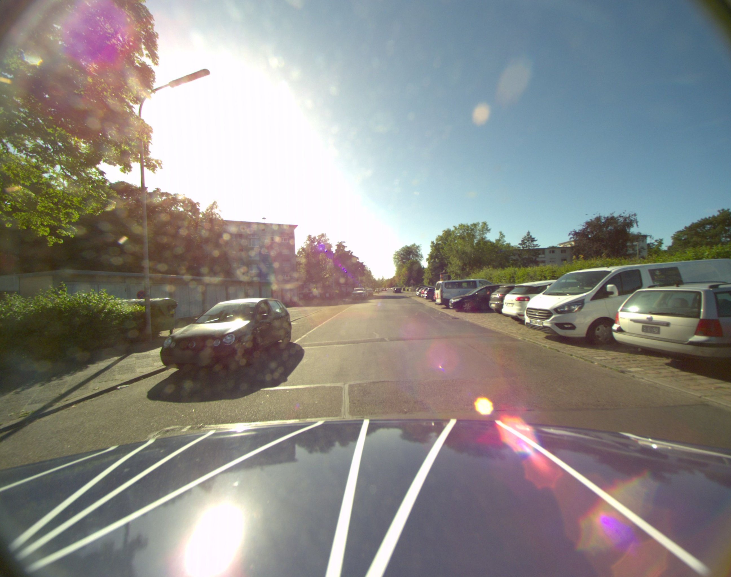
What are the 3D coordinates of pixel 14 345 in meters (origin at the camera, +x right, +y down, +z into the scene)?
(-7.60, 1.18, 5.54)

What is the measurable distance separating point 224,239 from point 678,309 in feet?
176

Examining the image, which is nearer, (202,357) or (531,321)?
(202,357)

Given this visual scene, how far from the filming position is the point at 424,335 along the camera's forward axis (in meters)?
8.75

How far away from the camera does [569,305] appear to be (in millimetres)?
6553

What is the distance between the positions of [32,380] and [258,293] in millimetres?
22363

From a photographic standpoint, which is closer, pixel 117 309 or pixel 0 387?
pixel 0 387

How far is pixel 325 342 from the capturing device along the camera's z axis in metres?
8.41

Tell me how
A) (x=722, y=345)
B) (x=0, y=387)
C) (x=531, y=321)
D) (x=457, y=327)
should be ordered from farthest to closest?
1. (x=457, y=327)
2. (x=531, y=321)
3. (x=0, y=387)
4. (x=722, y=345)

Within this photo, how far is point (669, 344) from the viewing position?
432cm

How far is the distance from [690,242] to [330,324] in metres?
69.0

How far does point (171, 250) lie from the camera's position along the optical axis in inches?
1210

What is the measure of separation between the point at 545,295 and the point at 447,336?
10.4 feet

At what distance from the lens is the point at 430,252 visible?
73991mm

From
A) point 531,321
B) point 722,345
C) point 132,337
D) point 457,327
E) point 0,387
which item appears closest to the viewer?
point 722,345

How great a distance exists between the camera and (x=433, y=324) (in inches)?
447

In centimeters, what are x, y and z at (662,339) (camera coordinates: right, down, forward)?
(508, 83, 440)

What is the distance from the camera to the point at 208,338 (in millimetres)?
5263

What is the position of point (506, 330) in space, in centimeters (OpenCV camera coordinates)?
(518, 144, 950)

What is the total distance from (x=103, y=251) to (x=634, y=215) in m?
105

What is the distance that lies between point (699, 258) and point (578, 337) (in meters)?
7.87

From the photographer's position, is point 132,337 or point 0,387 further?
point 132,337

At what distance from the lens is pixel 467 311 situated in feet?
50.3
